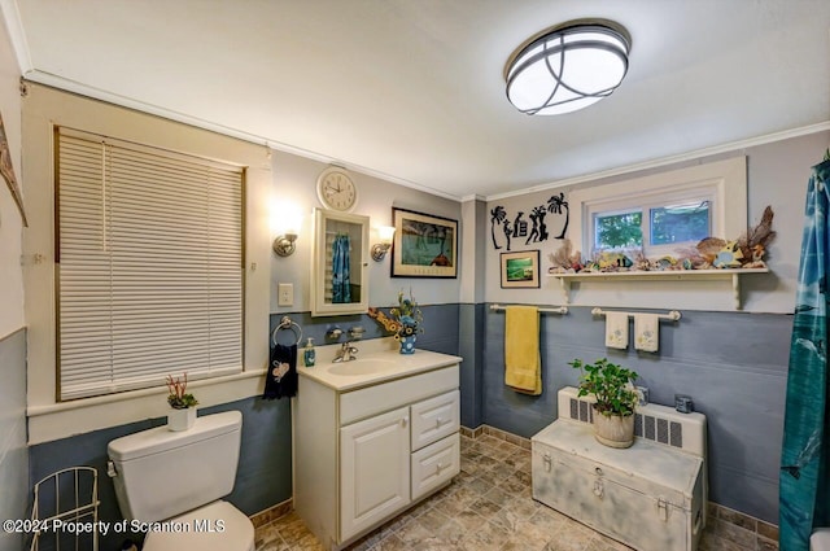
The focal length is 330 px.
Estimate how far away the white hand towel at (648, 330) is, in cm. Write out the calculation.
Endpoints: (646, 313), (646, 352)
True span ≈ 25.5 cm
Span in the image = 352 − 313 = 39 px
Depth = focal length × true span / span in the image = 330 × 25.5 / 39 = 215.8 cm
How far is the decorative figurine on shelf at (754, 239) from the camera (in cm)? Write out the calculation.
Endpoints: (770, 205), (743, 266)
True span ≈ 36.5 cm
Span in the image = √((770 − 743)² + (266 − 205)²) = 67 px
Depth = focal length × true span / span in the image = 330 × 36.5 / 67 = 179.8 cm
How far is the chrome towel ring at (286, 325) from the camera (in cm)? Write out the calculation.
Endpoints: (271, 332), (302, 332)
True span ≈ 18.5 cm
Span in the image = 302 − 271 = 31 px
Depth = focal length × true span / span in the image = 330 × 18.5 / 31 = 196.9 cm
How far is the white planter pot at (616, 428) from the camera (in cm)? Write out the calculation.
Endpoints: (593, 428), (634, 428)
True span ≈ 24.6 cm
Span in the image = 634 − 593 = 41 px
Depth = focal length × true span / span in the image = 330 × 24.6 / 41 = 198.0 cm
